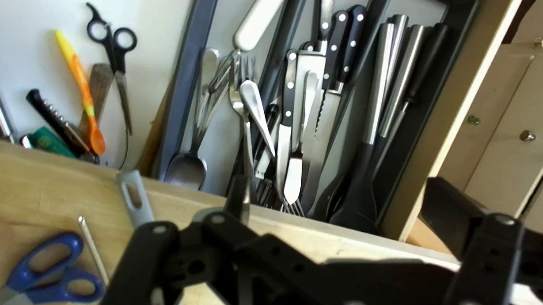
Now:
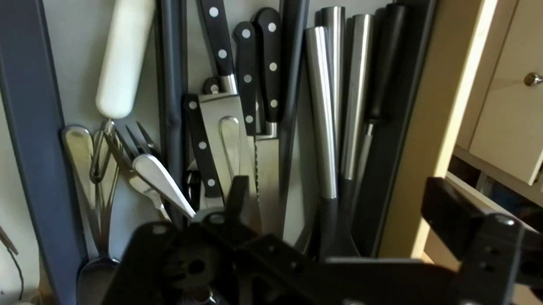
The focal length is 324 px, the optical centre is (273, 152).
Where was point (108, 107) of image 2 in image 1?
[242, 40]
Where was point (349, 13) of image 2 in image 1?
[410, 23]
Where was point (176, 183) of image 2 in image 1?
[263, 109]
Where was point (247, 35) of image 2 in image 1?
[342, 19]
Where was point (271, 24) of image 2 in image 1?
[360, 15]
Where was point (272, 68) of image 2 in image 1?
[352, 44]
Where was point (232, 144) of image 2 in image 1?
[310, 90]
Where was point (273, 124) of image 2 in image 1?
[341, 84]
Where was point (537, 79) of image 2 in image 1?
[530, 136]
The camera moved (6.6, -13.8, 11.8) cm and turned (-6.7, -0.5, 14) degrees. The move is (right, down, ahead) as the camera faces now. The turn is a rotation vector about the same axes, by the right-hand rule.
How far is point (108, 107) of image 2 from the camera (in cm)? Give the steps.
In image 1: (242, 40)
Lens distortion: small
Without the rotation = (242, 40) rotated by (6.7, 0.5, -14) degrees = (211, 7)
Disparity in x = 211 - 108 = 103 px
Pixels from centre = 211 - 273 = -62 px
Depth = (focal length * move right - pixels from centre * move ahead) / disparity = (324 * 6.6 - (-62) * 11.8) / 103 = (2138.4 - (-731.6)) / 103 = 2870 / 103 = 27.9 cm
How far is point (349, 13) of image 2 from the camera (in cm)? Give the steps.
In image 1: (410, 23)
Lens distortion: small
Without the rotation = (410, 23) rotated by (6.7, 0.5, -14) degrees = (380, -56)
Disparity in y = -56 - 13 = -69 px
Pixels from centre = -56 - 152 = -208 px
Depth = (focal length * move down - pixels from centre * move ahead) / disparity = (324 * (-13.8) - (-208) * 11.8) / (-69) = (-4471.2 - (-2454.4)) / (-69) = -2016.8 / (-69) = 29.2 cm
